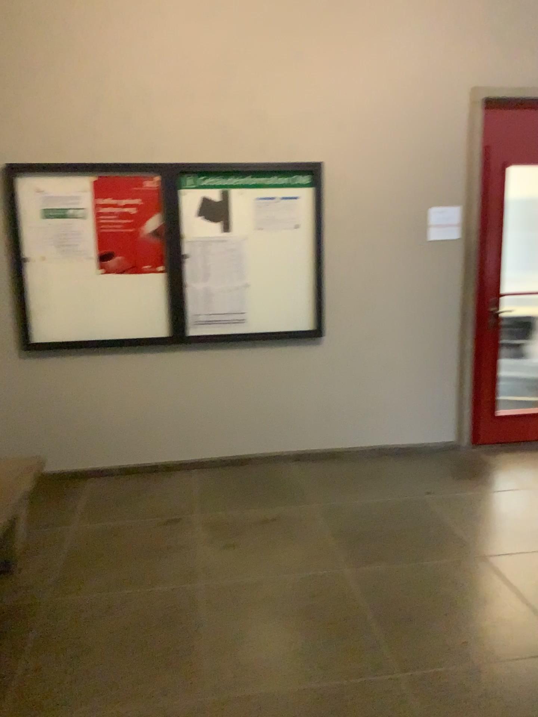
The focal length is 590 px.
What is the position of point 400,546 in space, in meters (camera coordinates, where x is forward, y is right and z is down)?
(2.91, 0.65, 0.96)

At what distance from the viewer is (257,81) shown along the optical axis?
3670 millimetres

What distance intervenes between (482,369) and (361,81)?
2108mm

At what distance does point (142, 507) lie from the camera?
3.43m

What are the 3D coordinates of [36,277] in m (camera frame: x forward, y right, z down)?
(3.71, -1.45, -0.46)

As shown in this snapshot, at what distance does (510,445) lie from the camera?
4277 millimetres

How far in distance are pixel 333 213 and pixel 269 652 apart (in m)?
2.66

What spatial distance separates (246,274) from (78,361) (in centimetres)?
123

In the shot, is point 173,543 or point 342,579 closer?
point 342,579

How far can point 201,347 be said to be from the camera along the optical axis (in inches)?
154

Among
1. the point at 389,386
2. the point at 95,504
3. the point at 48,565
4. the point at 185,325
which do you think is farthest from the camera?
the point at 389,386

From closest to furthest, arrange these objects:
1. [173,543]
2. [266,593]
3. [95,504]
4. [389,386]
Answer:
[266,593], [173,543], [95,504], [389,386]

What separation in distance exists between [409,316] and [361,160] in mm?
1090

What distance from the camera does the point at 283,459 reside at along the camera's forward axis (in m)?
4.12

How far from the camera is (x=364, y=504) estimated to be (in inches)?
134

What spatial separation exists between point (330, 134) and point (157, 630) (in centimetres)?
299

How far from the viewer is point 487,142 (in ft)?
13.0

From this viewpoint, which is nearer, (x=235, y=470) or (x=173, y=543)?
(x=173, y=543)

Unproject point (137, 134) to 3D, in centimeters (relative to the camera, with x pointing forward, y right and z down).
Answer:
(364, -80, -133)

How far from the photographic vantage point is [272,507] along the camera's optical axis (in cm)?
340

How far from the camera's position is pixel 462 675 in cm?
206

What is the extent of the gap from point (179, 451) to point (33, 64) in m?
2.55
